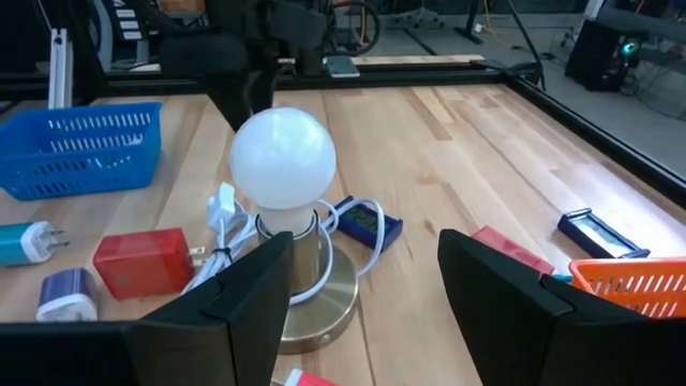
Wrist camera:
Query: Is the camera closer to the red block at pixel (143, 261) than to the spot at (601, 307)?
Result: No.
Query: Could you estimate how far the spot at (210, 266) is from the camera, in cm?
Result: 25.4 centimeters.
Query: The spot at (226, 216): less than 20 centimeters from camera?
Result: No.
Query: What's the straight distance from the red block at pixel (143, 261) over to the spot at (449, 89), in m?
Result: 0.567 meters.
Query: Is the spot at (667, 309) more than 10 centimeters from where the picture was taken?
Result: Yes.
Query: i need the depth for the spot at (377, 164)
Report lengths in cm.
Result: 42.8 centimeters.
